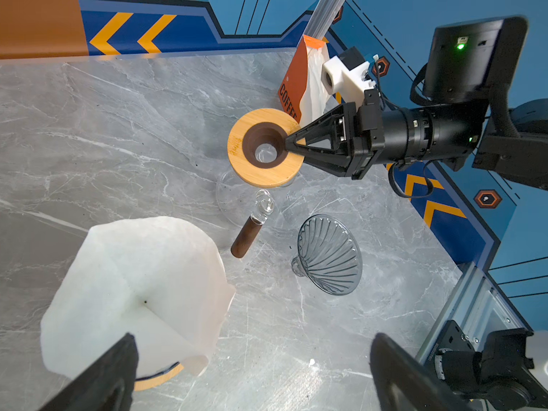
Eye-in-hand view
<question>Assuming they are the same real size, which would fill more of this camera's frame, the white coffee filter at pixel (136, 283) or the brown handle at pixel (247, 237)?</question>
<answer>the white coffee filter</answer>
<question>Towing the white coffee filter at pixel (136, 283) and the brown handle at pixel (247, 237) away from the lens together, is the brown handle at pixel (247, 237) the trailing one?</question>
<answer>no</answer>
<question>In image terms, which way, left or right, should the gripper shift to go from the brown handle at pixel (247, 237) over to the white coffee filter at pixel (136, 283)?</question>
<answer>left</answer>
<question>Packing a shelf left to right in the order shown in the photo, does the brown handle at pixel (247, 237) go in before or after the white coffee filter at pixel (136, 283)?</question>
<answer>after</answer>
